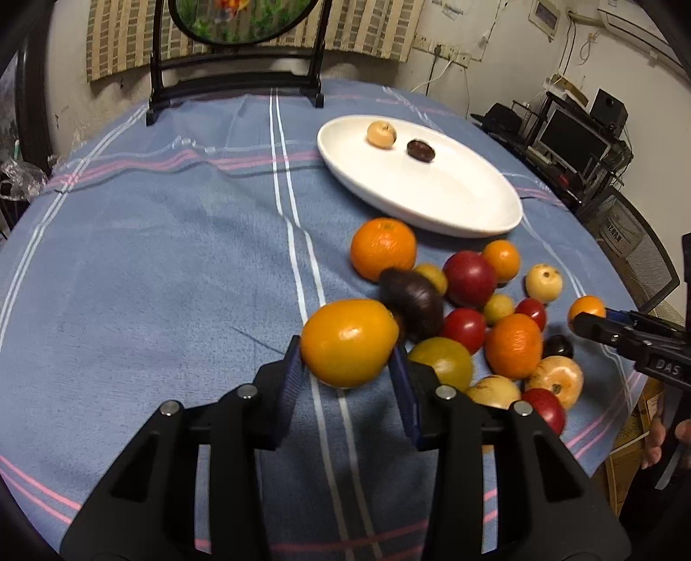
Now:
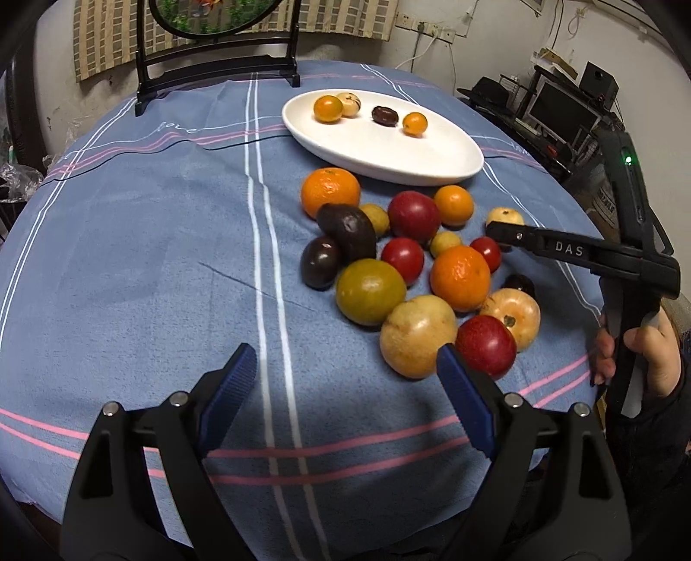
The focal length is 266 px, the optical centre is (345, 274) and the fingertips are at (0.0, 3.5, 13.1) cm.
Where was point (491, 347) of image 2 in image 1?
[549, 420]
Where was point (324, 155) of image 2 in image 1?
[365, 195]
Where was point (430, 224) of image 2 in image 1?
[488, 289]
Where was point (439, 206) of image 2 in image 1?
[490, 265]
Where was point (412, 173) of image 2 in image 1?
[458, 224]
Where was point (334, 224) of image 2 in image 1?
[404, 297]
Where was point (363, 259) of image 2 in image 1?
[434, 338]
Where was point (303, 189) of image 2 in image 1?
[354, 243]
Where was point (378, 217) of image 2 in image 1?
[439, 283]
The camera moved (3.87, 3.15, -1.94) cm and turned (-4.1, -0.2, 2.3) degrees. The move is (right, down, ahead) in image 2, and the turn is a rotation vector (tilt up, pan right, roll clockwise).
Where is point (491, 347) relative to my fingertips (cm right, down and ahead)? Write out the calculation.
In image 1: (549, 420)
Lens distortion: too large to triangulate
Depth ≈ 12.0 cm
Right of the camera ≈ 7.6 cm
Down from the camera ≈ 3.8 cm
From the fingertips = (right, down, depth) - fingertips = (7.6, 3.8, 12.0) - (0.0, 3.5, 13.1) = (7.6, 0.3, -1.1) cm
Between the fingers? no
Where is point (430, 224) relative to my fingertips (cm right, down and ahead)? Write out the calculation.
In image 1: (488, 289)
Lens distortion: too large to triangulate
Depth ≈ 18.6 cm
Right of the camera ≈ 6.2 cm
Down from the camera ≈ -3.7 cm
From the fingertips = (right, down, depth) - fingertips = (6.2, -3.7, 18.6) - (0.0, 3.5, 13.1) = (6.2, -7.2, 5.5) cm
Between the fingers? no
